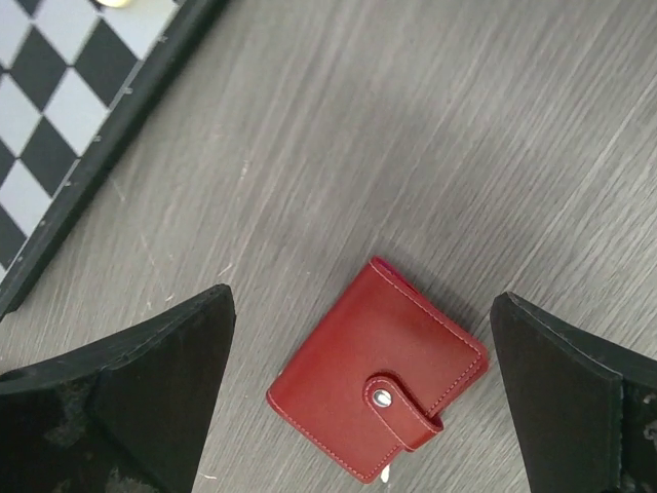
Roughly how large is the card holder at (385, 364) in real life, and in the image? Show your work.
True size ≈ 8.3 cm
Edge pixels: (317, 325), (442, 429)
Size in pixels = √((442 - 317)² + (429 - 325)²) = 163 px
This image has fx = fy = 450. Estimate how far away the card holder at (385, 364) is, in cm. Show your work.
Depth = focal length · true size / size in pixels = 450 · 8.3 / 163 = 22.9 cm
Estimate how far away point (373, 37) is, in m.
0.216
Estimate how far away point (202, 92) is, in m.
0.250
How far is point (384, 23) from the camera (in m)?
0.213
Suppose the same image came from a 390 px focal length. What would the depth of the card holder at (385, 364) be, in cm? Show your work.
Depth = focal length · true size / size in pixels = 390 · 8.3 / 163 = 19.9 cm
